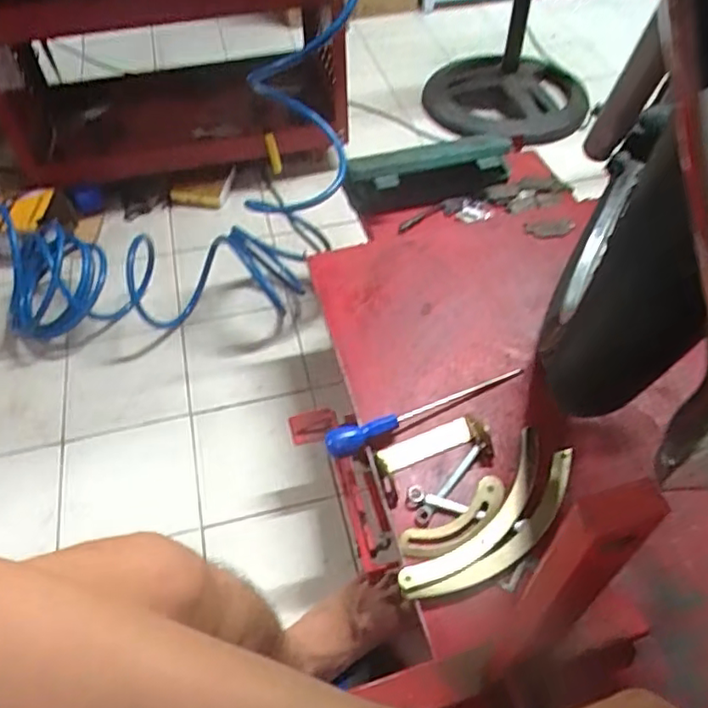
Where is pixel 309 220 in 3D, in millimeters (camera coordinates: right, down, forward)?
(-83, -249, 1147)

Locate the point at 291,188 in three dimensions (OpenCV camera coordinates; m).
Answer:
(-0.134, -0.356, 1.325)

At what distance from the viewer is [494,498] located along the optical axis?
687mm

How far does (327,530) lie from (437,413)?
244 mm

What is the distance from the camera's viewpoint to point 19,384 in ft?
3.32

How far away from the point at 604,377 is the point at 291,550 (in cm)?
51.7

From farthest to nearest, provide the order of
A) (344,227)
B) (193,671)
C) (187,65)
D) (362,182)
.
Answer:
1. (187,65)
2. (344,227)
3. (362,182)
4. (193,671)

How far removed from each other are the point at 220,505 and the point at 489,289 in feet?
1.65

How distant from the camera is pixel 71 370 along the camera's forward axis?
103.5cm

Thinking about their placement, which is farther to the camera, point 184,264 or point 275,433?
point 184,264

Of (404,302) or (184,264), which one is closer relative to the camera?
(404,302)

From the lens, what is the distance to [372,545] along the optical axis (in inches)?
27.57

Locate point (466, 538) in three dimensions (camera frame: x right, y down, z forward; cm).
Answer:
(12.1, 19.8, 66.2)

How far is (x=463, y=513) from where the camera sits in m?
0.69

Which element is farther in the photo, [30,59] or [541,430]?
[30,59]

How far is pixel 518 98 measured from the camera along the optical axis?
138.7cm

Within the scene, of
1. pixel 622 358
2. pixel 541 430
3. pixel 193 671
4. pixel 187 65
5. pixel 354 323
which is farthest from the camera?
pixel 187 65

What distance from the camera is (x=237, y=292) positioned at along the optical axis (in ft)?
3.70

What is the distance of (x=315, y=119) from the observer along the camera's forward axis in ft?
3.56

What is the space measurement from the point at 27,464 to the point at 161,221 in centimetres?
54.8

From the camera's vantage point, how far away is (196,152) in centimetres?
130.0

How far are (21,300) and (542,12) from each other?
1.20 meters

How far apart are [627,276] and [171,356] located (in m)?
0.79
